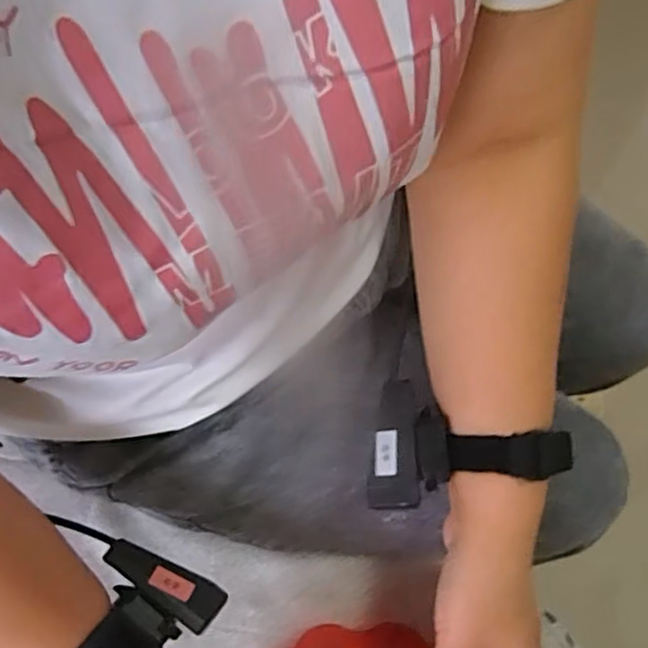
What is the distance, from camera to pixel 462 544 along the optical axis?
1.165 feet

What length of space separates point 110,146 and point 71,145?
0.037ft

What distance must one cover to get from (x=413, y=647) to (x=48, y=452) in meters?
0.279

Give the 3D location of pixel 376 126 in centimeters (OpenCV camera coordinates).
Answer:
(1.6, -5.9, 24.2)

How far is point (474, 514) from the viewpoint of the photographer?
1.154 ft

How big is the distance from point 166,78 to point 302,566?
381 millimetres

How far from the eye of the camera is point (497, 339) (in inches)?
13.57

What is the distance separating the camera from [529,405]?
13.60 inches

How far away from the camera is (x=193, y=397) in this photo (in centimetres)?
38.2

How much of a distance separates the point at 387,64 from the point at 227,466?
0.251 m

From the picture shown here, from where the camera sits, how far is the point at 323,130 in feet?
0.769

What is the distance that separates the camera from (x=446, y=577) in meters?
0.358

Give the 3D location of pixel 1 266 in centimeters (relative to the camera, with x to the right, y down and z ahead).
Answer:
(-9.0, -1.3, 19.6)

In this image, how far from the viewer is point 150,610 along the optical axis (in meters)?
0.344

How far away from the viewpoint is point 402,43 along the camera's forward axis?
22.6 cm

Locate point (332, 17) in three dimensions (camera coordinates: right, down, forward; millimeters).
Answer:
(2, -80, 215)
